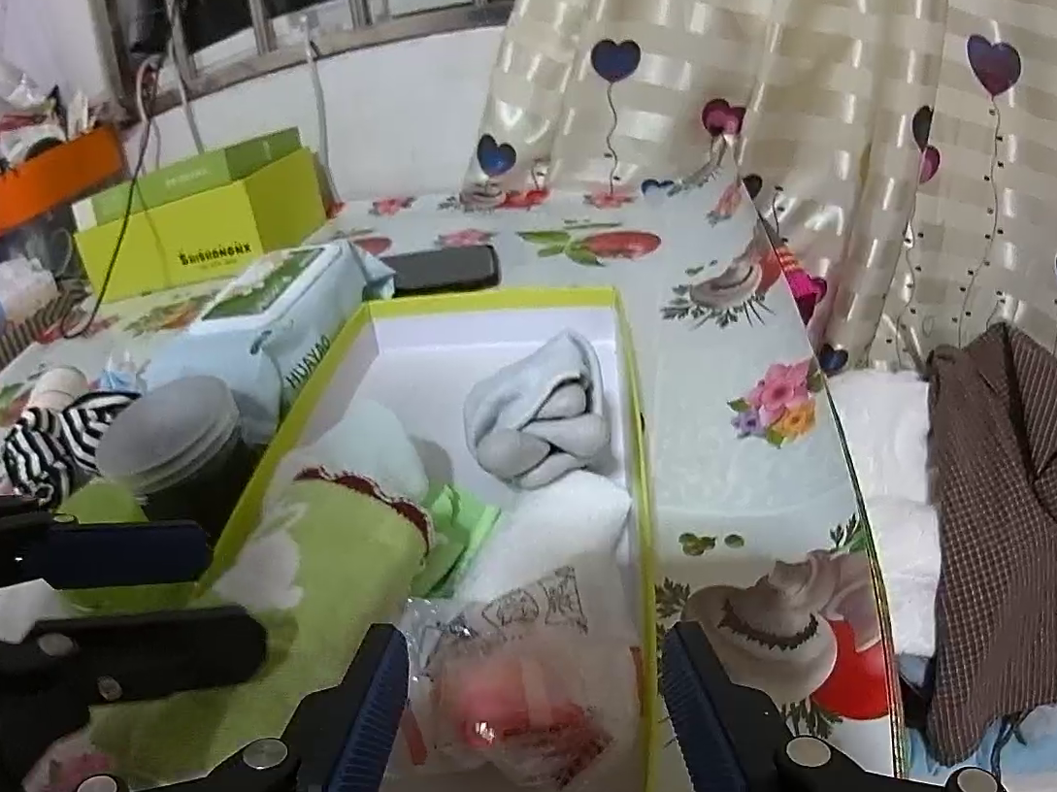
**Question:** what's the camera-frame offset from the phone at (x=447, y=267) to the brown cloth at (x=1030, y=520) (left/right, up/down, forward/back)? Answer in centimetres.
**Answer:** 46.3 centimetres right, then 19.7 centimetres down, then 8.6 centimetres back.

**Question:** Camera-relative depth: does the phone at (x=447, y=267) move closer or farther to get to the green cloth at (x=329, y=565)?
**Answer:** Closer.

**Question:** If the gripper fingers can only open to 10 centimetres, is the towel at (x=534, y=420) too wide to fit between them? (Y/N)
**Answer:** N.

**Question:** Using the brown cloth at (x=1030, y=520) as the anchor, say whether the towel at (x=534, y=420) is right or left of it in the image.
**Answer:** Left.

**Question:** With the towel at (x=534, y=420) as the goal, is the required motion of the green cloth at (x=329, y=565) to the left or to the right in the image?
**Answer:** Right.

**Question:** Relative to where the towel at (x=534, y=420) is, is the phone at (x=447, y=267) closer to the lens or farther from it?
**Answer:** Farther.

